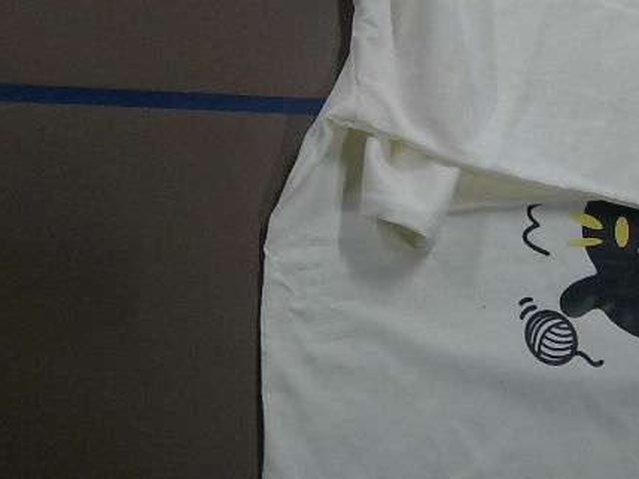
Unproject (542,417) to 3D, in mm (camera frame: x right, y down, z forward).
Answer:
(120, 96, 371)

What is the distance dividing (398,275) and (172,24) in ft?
0.62

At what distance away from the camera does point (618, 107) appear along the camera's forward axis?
1.384ft

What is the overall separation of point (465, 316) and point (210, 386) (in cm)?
14.0

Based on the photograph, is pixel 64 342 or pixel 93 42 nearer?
pixel 64 342

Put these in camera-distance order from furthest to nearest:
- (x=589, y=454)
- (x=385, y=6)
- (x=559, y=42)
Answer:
(x=559, y=42)
(x=385, y=6)
(x=589, y=454)

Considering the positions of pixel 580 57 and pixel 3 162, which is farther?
pixel 580 57

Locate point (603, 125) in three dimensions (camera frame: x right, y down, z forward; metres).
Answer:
(0.176, -0.070, 0.417)

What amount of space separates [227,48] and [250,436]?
21.2 cm

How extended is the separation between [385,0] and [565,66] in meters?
0.12

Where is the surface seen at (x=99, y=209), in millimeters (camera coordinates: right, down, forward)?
(-113, -16, 361)

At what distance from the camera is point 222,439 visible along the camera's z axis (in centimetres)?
34.6

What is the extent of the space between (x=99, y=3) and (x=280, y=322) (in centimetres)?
20.3

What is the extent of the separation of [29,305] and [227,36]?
17.9cm

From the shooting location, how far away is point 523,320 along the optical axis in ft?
1.26

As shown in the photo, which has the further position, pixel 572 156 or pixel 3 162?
pixel 572 156

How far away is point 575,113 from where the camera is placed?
0.42m

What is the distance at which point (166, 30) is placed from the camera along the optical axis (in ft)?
1.28

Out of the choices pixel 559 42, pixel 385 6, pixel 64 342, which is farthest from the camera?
pixel 559 42

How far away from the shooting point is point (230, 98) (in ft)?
1.27

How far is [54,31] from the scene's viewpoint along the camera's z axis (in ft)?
1.24

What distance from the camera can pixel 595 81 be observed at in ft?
1.39

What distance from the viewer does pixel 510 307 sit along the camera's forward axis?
38.5cm
